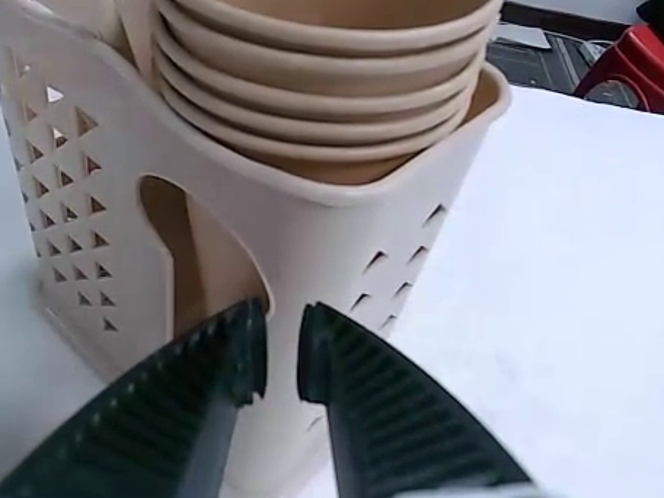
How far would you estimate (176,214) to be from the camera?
173 mm

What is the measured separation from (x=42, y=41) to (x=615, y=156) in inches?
14.39

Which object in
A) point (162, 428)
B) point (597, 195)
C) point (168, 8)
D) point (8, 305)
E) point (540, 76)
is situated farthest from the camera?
point (540, 76)

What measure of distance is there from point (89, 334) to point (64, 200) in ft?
0.23

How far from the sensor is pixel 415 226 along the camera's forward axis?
0.518 feet

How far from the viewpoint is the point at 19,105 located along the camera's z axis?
191mm

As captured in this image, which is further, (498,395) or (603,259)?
(603,259)

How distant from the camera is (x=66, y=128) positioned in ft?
0.58

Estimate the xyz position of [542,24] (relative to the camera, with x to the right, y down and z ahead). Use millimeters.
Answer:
(622, -666, 1945)

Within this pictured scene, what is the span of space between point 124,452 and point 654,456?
256 mm

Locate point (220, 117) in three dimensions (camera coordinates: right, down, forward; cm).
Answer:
(-2.2, -2.6, 13.0)

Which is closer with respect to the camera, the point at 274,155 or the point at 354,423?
the point at 354,423

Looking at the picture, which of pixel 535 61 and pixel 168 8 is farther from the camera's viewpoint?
pixel 535 61

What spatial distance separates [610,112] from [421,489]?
43.4 cm

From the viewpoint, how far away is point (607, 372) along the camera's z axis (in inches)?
12.07

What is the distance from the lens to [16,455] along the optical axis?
0.24 m

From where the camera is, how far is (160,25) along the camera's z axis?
0.13 metres

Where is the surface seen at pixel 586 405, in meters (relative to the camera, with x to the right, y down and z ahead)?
(0.110, 0.068, 0.293)

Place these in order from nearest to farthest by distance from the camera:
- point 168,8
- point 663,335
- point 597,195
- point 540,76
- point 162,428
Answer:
1. point 162,428
2. point 168,8
3. point 663,335
4. point 597,195
5. point 540,76

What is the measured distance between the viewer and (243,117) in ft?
0.41

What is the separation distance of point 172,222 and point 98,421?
8.4cm

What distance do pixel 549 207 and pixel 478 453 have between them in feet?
1.02

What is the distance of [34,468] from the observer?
3.37 inches
